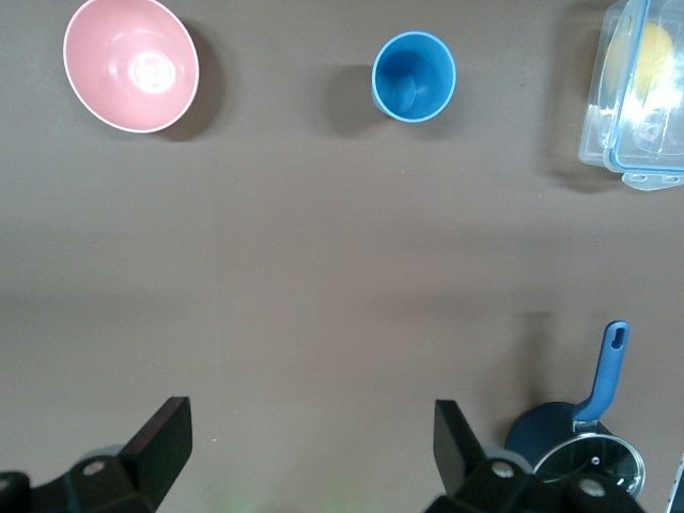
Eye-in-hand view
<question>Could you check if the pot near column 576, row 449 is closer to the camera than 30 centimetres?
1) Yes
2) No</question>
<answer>2)</answer>
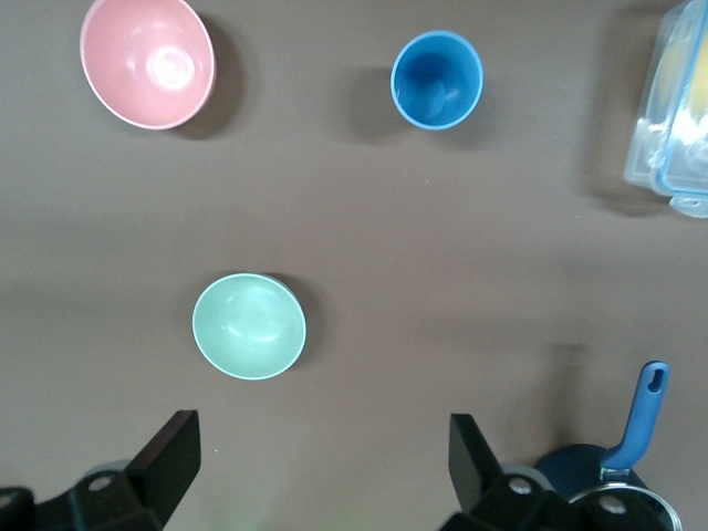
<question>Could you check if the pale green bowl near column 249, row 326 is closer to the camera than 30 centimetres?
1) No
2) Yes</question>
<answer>1)</answer>
